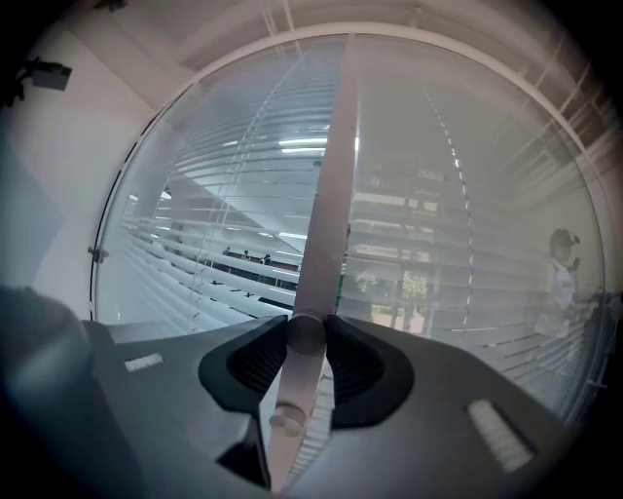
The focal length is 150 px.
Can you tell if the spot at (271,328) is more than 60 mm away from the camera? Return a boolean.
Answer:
True
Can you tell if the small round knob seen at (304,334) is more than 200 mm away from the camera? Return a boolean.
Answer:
False
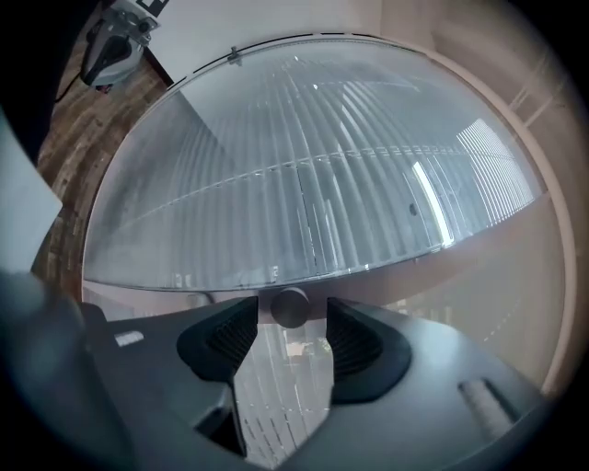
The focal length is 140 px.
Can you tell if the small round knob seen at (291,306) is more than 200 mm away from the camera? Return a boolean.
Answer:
False
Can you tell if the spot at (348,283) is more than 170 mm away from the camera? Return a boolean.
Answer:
False
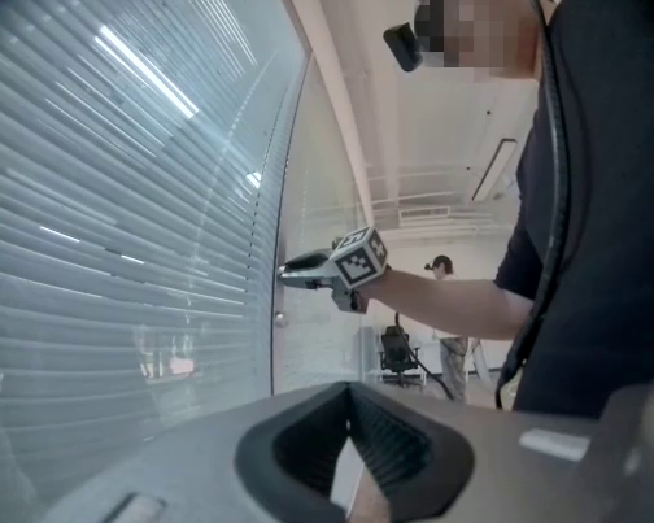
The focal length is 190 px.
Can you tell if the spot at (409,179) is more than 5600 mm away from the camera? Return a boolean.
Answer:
False
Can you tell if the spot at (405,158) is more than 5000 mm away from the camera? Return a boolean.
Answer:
False
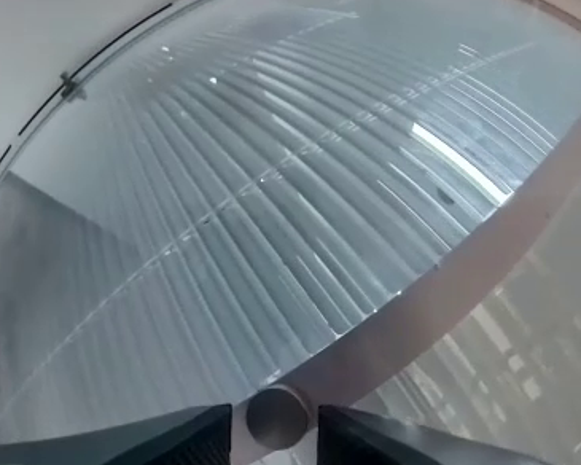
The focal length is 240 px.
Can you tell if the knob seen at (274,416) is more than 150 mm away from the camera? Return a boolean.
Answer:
False
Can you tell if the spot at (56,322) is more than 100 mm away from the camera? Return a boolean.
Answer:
True
